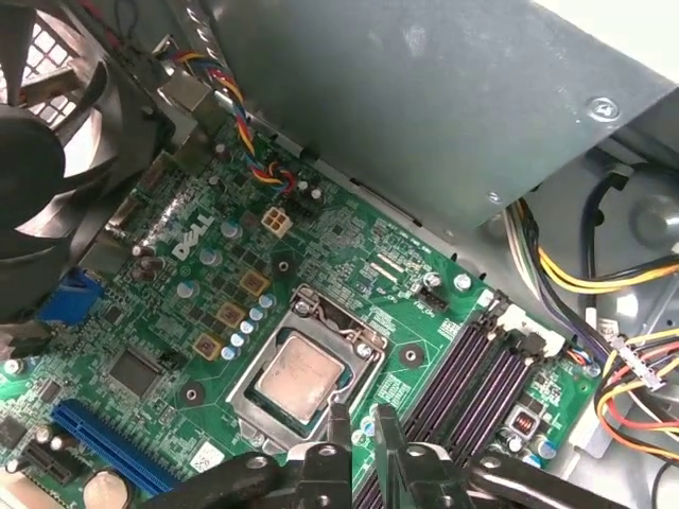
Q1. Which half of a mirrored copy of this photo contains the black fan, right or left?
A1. right

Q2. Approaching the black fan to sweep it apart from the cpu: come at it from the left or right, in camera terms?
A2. right

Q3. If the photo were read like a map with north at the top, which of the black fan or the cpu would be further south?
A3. the cpu

